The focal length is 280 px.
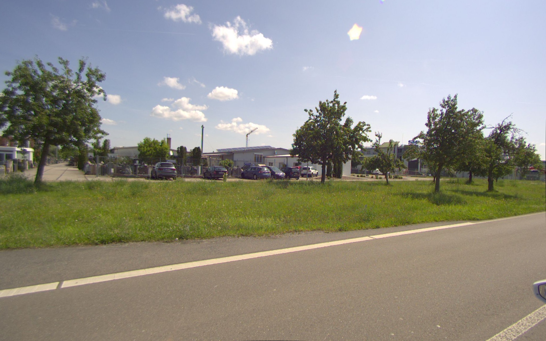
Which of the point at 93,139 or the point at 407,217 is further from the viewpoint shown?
the point at 93,139

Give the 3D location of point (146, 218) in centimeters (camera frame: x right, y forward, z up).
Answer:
(-356, 777, -122)

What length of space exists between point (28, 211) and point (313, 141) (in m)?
14.9

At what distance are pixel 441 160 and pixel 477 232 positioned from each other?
35.3ft

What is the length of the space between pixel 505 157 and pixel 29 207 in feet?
84.3

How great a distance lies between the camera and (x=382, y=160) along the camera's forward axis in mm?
24826

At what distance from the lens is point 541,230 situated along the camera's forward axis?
7.75m

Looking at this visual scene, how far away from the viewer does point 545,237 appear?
22.5 feet

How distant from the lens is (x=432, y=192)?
1428 centimetres

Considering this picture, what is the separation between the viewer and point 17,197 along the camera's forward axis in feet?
30.2

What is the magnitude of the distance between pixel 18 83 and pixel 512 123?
96.8 ft

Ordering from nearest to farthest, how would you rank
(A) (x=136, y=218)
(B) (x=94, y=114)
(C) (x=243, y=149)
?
(A) (x=136, y=218), (B) (x=94, y=114), (C) (x=243, y=149)

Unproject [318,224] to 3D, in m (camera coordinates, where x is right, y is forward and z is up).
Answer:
(1.23, 7.92, -1.41)

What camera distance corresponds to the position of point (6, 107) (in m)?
11.0

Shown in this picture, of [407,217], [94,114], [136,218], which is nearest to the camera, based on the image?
[136,218]

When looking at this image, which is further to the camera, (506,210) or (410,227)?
(506,210)

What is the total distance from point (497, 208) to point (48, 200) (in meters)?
16.7

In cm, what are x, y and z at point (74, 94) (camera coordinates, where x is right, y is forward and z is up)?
(-840, 1171, 315)

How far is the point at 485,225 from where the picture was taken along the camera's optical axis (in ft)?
27.9

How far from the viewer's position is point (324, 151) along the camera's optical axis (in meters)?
19.9

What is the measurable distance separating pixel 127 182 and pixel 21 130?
14.5 ft

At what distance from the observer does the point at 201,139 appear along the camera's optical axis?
74.8m
